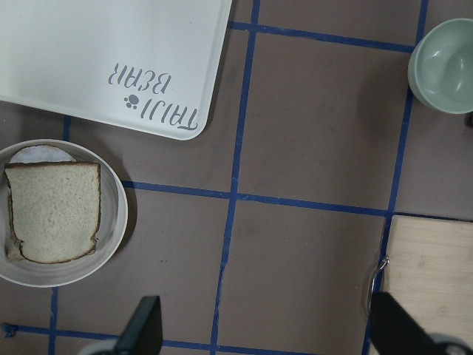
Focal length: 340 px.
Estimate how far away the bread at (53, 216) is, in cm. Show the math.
Real size ≈ 14.2 cm
Opposite edges: (52, 162), (55, 263)
Size in the image = sqrt((55 - 52)^2 + (263 - 162)^2) = 101 px
Distance from the camera = focal length * real size / size in the image = 340 * 14.2 / 101 = 47.8 cm
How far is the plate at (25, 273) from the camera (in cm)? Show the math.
Real size ≈ 20.5 cm
Opposite edges: (63, 141), (63, 284)
Size in the image = 284 - 141 = 143 px
Distance from the camera = focal length * real size / size in the image = 340 * 20.5 / 143 = 48.7 cm
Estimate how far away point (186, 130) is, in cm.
48.9
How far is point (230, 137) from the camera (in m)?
0.494
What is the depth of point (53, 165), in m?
0.459
